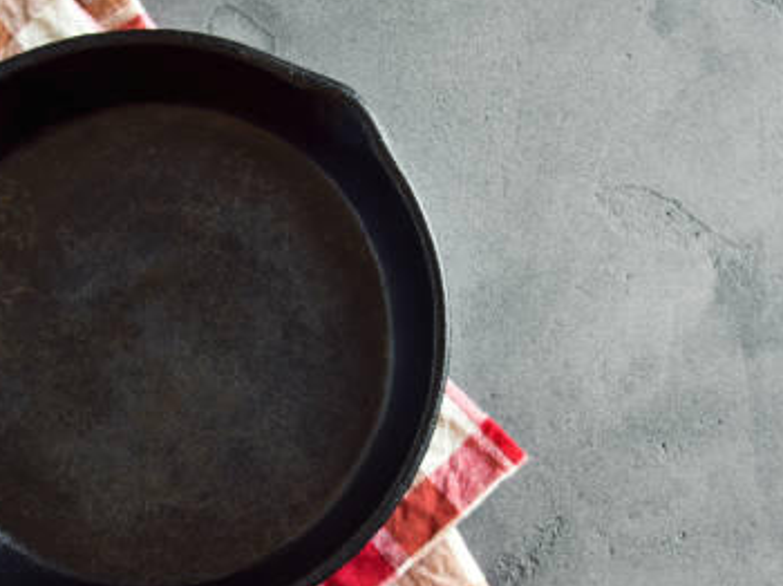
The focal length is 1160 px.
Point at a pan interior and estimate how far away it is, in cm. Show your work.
Position in the image: (155, 345)
Edge pixels: (101, 578), (204, 112)
Size in pixels = √((204 − 101)² + (578 − 112)²) = 477 px
Actual size ≈ 21.0 cm
Depth = focal length × actual size / size in pixels = 1160 × 21.0 / 477 = 51.1 cm
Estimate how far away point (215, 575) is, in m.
0.506
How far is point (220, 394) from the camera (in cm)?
50.7
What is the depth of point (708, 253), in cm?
54.2
